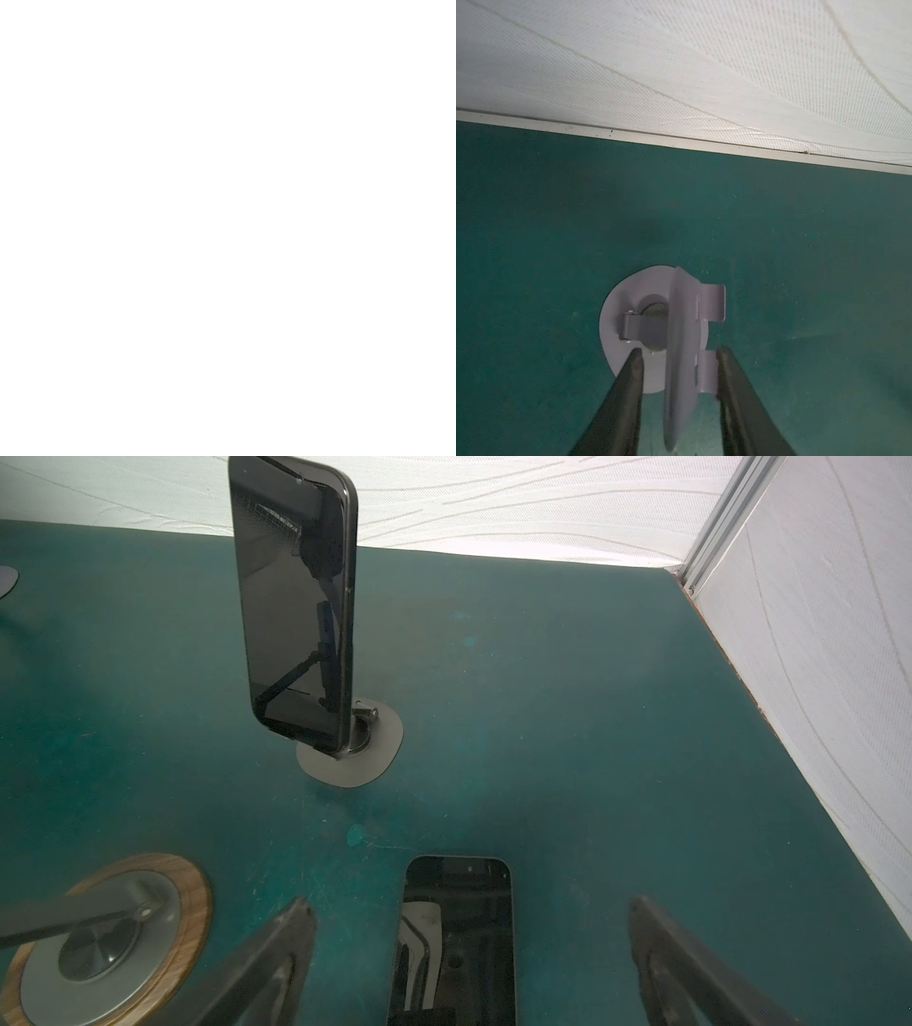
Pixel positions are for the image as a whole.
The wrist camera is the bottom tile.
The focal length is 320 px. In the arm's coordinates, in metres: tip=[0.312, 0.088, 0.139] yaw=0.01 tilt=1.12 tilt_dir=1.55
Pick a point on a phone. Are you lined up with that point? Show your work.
Phone: at (297, 605)
Going straight down, the gripper lands at: (452, 955)
Gap right in the image ≈ -0.094 m
Gap up in the image ≈ 0.146 m
Image right, in the arm's axes = (cos(yaw), sin(yaw)) = (cos(0.01), sin(0.01)) = (1.000, 0.010)
Image up, in the arm's axes = (-sin(yaw), cos(yaw)) = (-0.010, 1.000)
Move = gap right · image right + gap up · image up = -0.094 · (1.000, 0.010) + 0.146 · (-0.010, 1.000) = (-0.095, 0.145) m
New position = tip + move = (0.312, 0.088) + (-0.095, 0.145) = (0.217, 0.233) m
Distance to move = √((-0.095)² + 0.145²) = 0.173 m
Lined up (within 0.02 m)? 0.173 ≥ 0.02, so no
